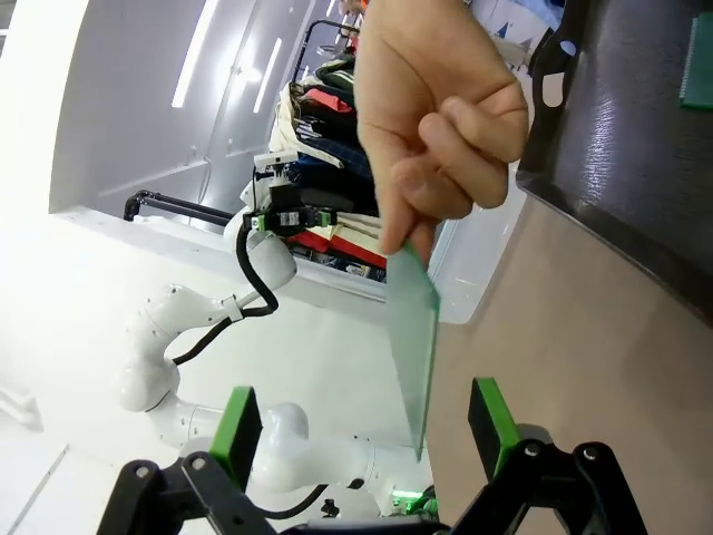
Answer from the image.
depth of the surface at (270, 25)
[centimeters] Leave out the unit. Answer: 404.5
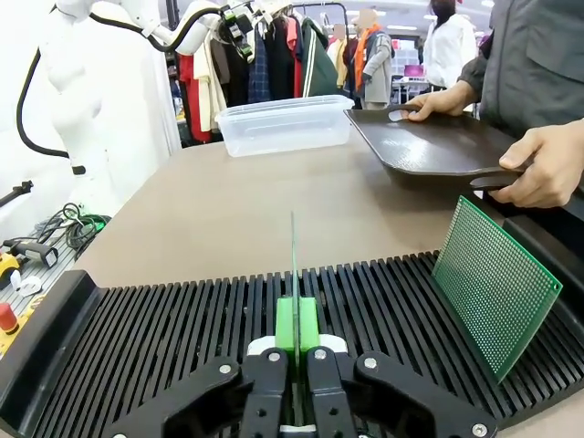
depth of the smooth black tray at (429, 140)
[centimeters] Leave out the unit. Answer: 52.2
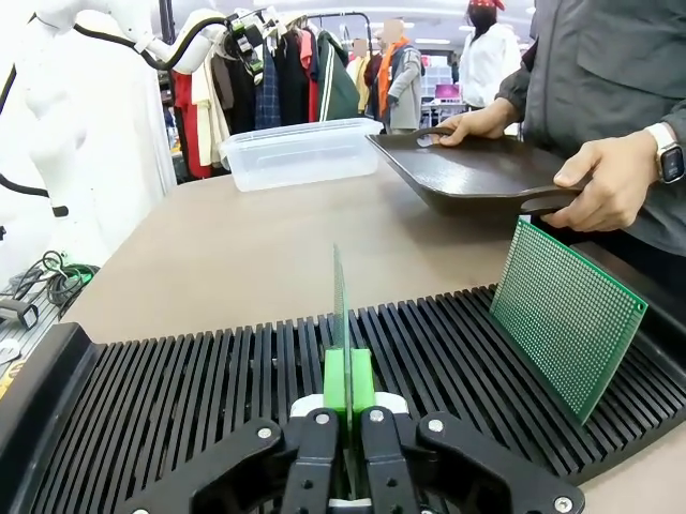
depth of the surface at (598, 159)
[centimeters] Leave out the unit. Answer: 30.6
